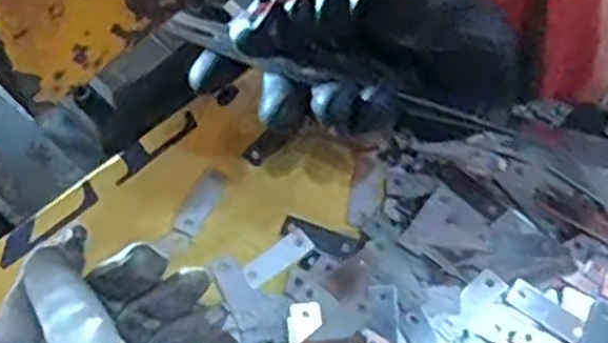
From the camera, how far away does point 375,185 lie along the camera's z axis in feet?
1.268

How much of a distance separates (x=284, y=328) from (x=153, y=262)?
8.8 cm

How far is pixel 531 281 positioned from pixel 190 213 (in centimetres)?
15.1

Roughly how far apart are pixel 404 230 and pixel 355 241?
0.073ft

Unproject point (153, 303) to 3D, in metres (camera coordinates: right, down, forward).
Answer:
(-0.054, 0.047, 0.291)

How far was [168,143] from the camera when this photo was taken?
0.385 m

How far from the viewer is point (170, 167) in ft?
1.256

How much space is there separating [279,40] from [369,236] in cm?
9.7

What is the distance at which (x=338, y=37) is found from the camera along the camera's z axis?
0.334 meters

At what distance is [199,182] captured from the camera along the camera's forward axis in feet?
1.255

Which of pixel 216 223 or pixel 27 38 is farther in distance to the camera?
pixel 216 223

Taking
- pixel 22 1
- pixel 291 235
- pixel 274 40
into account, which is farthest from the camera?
pixel 291 235

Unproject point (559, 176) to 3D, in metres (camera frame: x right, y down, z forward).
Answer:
(0.115, 0.002, 0.386)

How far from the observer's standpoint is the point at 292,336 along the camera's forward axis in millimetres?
350

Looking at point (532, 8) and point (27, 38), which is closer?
point (27, 38)

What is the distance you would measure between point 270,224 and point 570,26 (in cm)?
15.2

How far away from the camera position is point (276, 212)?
0.382 m

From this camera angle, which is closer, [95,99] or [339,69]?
[339,69]

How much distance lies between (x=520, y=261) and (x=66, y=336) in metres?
0.199

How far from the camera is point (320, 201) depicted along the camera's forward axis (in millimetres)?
385

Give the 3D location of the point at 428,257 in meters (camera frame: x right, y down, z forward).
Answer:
(0.053, 0.037, 0.364)

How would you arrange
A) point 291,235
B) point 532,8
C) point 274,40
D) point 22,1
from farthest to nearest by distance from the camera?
1. point 291,235
2. point 274,40
3. point 532,8
4. point 22,1

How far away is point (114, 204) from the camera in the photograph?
370 millimetres
